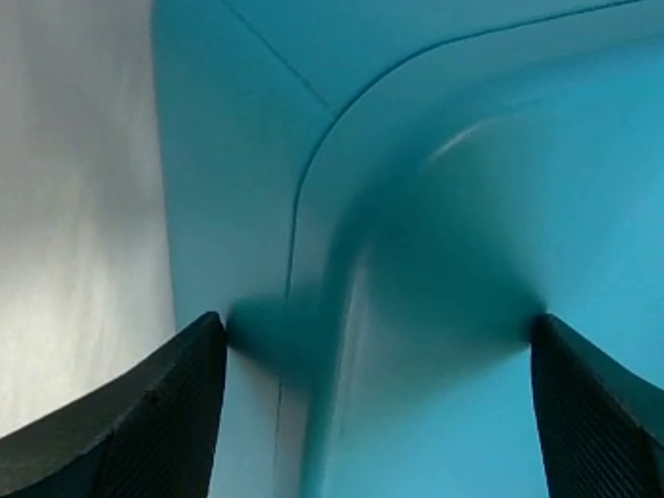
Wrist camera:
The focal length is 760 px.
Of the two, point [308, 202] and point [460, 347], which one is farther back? point [460, 347]
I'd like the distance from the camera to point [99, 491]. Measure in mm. 85 mm
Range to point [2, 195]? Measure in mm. 136 mm
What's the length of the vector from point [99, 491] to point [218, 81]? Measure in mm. 61 mm
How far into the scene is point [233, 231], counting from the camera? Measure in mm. 128 mm
